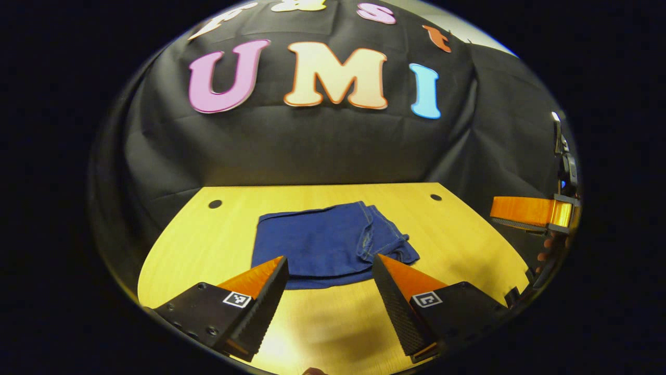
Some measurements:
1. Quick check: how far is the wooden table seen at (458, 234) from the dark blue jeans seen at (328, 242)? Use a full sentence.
The distance separating the wooden table seen at (458, 234) and the dark blue jeans seen at (328, 242) is roughly 38.4 cm.
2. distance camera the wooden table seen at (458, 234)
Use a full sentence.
The depth of the wooden table seen at (458, 234) is 37.6 cm.
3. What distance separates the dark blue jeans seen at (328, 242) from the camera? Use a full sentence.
The dark blue jeans seen at (328, 242) sit 34.5 cm from the camera.
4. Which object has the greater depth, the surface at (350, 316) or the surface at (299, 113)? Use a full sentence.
Between the surface at (350, 316) and the surface at (299, 113), the object deeper in the scene is the surface at (299, 113).
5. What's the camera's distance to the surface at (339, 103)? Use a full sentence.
From where the picture was taken, the surface at (339, 103) is about 46.5 cm away.
